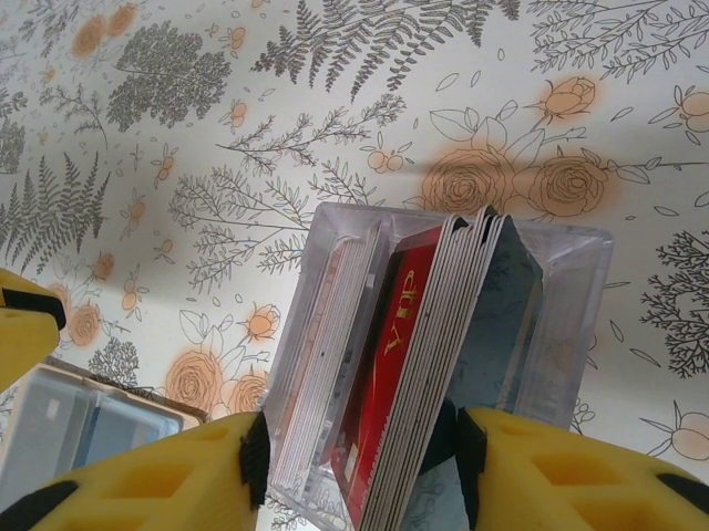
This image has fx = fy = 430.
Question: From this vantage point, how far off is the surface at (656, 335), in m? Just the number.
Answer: 0.149

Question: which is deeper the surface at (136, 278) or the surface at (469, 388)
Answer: surface at (136, 278)

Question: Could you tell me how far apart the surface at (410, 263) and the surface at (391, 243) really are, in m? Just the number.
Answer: 0.019

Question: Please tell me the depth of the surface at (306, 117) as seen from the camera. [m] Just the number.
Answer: 0.240

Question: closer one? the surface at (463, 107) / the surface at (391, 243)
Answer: surface at (391, 243)

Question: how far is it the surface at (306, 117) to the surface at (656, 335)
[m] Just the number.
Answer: 0.193

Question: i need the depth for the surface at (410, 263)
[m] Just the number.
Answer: 0.129

